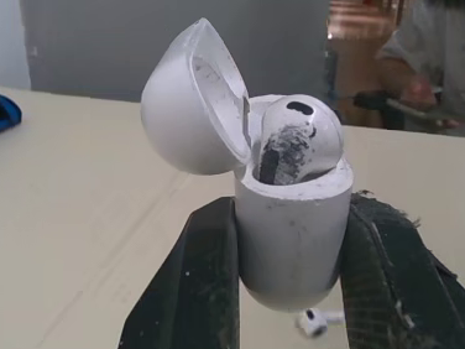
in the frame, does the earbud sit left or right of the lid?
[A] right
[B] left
A
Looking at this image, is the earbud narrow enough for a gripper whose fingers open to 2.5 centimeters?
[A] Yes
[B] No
A
